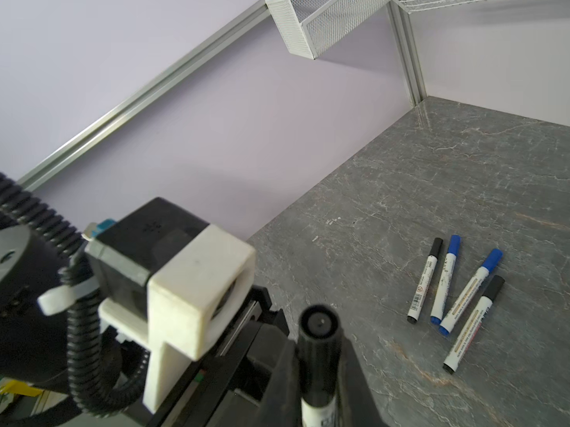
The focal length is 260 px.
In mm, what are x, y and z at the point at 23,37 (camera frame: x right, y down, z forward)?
(-433, -278, 487)

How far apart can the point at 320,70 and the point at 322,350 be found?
659mm

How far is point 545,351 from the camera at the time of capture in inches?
10.46

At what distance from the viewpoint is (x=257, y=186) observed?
0.708 meters

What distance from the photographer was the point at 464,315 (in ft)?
1.090

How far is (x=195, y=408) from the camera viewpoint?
12.7cm

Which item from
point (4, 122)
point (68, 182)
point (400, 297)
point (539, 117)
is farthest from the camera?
point (68, 182)

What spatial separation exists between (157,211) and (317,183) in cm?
66.7

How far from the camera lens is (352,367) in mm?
76

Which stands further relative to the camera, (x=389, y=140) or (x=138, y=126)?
(x=389, y=140)

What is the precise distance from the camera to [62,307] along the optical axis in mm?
107

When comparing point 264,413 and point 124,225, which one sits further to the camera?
point 124,225

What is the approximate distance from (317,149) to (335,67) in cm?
19.4

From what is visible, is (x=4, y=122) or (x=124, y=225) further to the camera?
(x=4, y=122)

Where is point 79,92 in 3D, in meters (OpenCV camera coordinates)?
(-0.381, -0.216, 0.538)

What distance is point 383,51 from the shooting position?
0.638 metres

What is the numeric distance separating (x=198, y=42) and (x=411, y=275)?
0.577 metres

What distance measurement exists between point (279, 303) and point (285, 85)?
1.502 feet

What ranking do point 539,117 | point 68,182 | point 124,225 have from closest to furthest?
point 124,225
point 539,117
point 68,182

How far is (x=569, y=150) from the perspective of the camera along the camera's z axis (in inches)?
14.71

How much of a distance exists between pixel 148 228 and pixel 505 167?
55.1cm

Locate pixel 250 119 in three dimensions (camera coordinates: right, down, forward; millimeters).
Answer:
(-78, -211, 631)

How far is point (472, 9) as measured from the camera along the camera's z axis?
0.449 metres
